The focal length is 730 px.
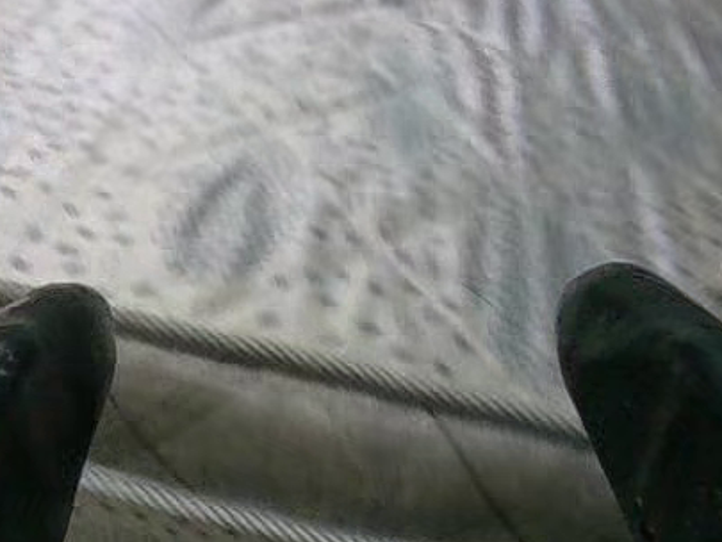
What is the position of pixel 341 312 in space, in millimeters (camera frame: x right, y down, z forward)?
(-9, 18, 310)

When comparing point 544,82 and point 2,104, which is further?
point 544,82

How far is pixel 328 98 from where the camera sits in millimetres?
423

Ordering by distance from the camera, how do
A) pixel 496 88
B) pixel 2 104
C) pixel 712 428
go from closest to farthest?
pixel 712 428, pixel 2 104, pixel 496 88

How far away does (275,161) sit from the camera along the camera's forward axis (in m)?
0.374

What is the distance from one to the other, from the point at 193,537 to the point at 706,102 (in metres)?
0.421

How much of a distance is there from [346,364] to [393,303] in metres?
0.041

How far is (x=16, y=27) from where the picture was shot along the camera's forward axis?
42.5 cm

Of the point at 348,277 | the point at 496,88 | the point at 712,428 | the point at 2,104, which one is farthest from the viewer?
the point at 496,88

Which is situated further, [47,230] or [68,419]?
[47,230]

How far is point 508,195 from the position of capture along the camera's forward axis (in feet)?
1.272

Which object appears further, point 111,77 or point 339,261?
point 111,77

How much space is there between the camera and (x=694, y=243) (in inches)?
15.18

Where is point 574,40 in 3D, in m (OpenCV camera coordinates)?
(0.151, -0.164, 0.531)

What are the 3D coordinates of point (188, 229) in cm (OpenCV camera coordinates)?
(-8.0, -1.9, 32.9)

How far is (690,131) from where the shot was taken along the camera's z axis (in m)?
0.468

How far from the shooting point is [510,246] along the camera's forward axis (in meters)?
0.358

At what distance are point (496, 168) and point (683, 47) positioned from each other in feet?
0.816

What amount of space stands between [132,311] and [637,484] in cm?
24.0

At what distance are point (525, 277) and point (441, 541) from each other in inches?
4.91

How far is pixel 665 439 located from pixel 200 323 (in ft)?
0.771

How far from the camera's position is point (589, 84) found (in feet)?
1.605

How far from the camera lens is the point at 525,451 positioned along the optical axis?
289 millimetres
